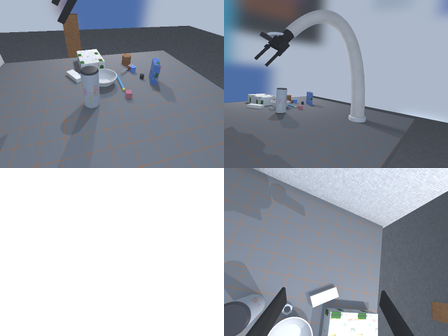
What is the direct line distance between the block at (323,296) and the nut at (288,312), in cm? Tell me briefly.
roughly 10 cm
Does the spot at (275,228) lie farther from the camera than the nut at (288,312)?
yep
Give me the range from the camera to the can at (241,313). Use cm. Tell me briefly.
Roughly 19 cm from the viewpoint.
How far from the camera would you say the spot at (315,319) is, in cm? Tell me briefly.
Approximately 35 cm.
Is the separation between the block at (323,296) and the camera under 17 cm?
nope
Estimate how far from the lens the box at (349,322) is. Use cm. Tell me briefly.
It's 33 cm away.
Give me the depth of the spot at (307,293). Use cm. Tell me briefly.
The spot at (307,293) sits about 35 cm away.
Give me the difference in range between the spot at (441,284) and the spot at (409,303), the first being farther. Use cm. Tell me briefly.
My estimate is 34 cm.
